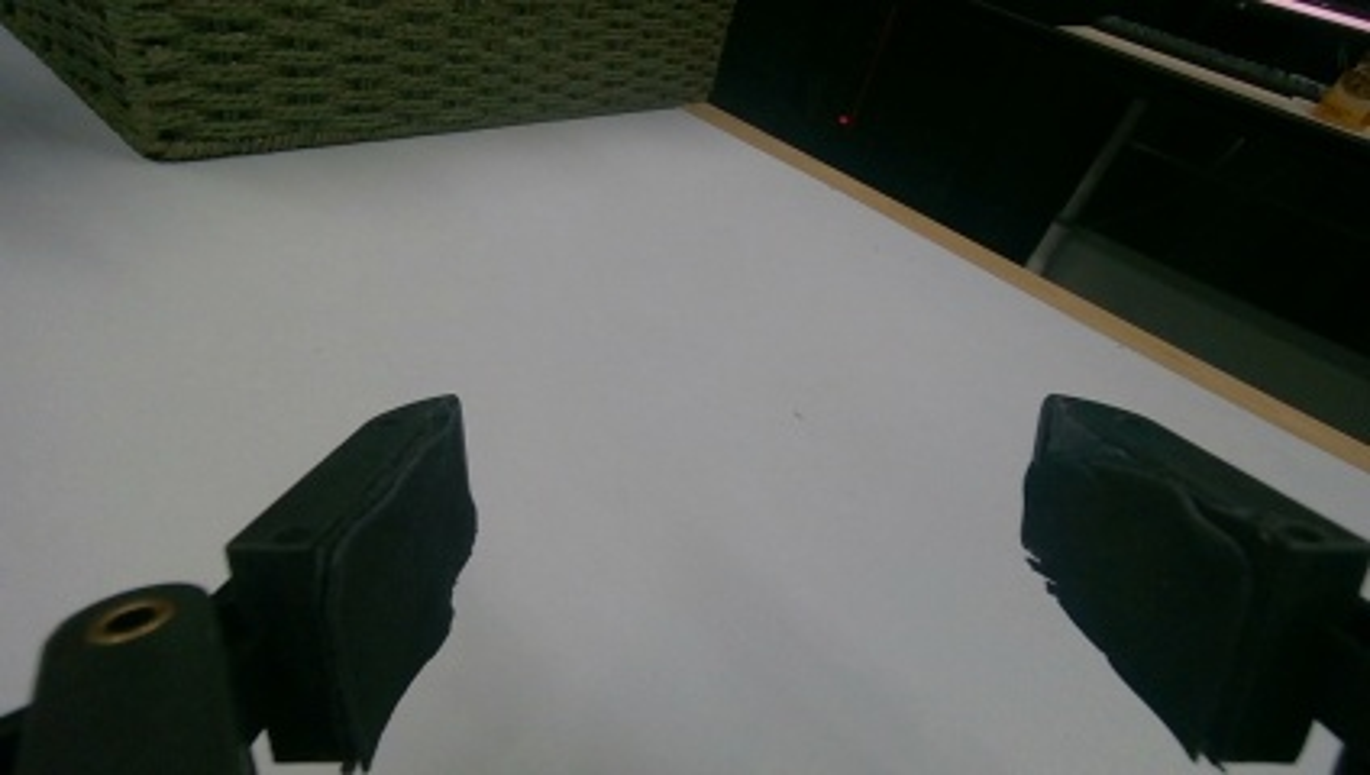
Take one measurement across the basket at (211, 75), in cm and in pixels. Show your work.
Actual size ~ 37.6 cm
Opposite edges: (63, 79), (712, 79)
Size in the image = 712 - 63 = 649 px
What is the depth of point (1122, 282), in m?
1.547
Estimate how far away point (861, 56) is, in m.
1.723
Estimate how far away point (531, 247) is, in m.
0.311
